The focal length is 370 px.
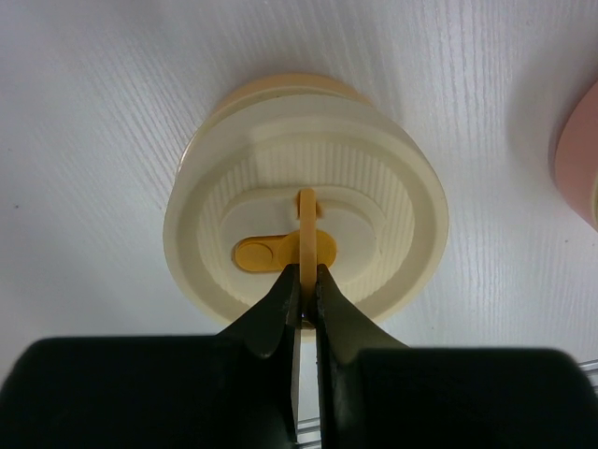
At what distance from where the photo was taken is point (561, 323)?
296 millimetres

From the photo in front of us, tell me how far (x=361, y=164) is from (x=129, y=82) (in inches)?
4.99

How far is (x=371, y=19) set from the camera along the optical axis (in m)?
0.17

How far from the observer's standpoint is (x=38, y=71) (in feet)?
0.58

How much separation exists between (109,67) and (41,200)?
9.7 centimetres

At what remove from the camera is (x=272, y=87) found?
156 mm

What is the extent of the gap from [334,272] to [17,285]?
0.784ft

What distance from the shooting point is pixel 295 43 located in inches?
6.78

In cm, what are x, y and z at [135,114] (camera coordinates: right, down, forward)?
(-8.8, -5.8, 18.9)

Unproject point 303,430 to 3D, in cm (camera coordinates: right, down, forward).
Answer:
(-0.1, 21.3, 37.6)

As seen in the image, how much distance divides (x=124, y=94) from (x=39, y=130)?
0.05 m

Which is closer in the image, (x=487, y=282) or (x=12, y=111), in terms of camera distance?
(x=12, y=111)

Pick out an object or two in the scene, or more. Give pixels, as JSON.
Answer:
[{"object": "yellow ring handle", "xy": [306, 238]}]

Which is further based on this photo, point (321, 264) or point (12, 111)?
point (12, 111)

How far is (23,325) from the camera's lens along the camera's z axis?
0.919 ft

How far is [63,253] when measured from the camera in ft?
0.79

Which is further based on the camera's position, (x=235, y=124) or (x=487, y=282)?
(x=487, y=282)

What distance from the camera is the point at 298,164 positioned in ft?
0.44
